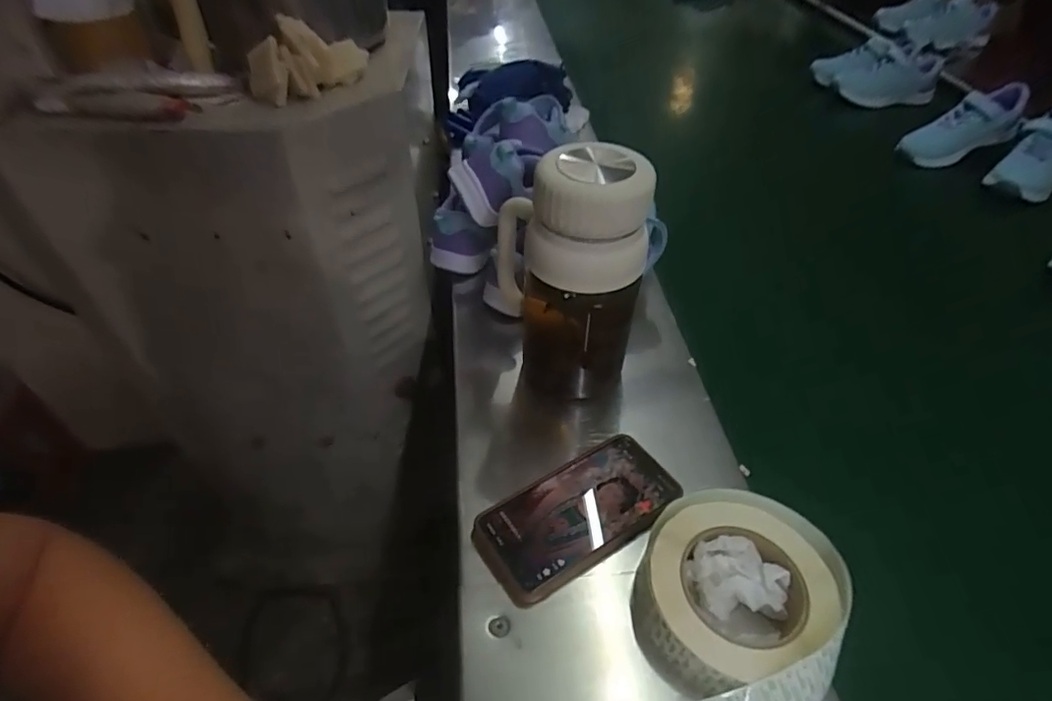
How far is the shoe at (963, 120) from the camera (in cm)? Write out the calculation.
Edges: (896, 151), (1029, 92)
Physical span parallel to the image plane ≈ 23.5 cm
Span in the image = √((1029 − 896)² + (151 − 92)²) = 145 px
Focal length ≈ 550 px
Depth = focal length × physical span / span in the image = 550 × 23.5 / 145 = 89.1 cm
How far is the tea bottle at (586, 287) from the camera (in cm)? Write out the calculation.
Edges: (581, 142), (565, 399)
Physical span parallel to the image plane ≈ 23.0 cm
Span in the image = √((581 − 565)² + (399 − 142)²) = 257 px
Depth = focal length × physical span / span in the image = 550 × 23.0 / 257 = 49.2 cm
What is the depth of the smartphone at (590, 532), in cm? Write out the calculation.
Edges: (489, 570), (657, 461)
Physical span parallel to the image plane ≈ 15.8 cm
Span in the image = √((657 − 489)² + (570 − 461)²) = 200 px
Depth = focal length × physical span / span in the image = 550 × 15.8 / 200 = 43.5 cm
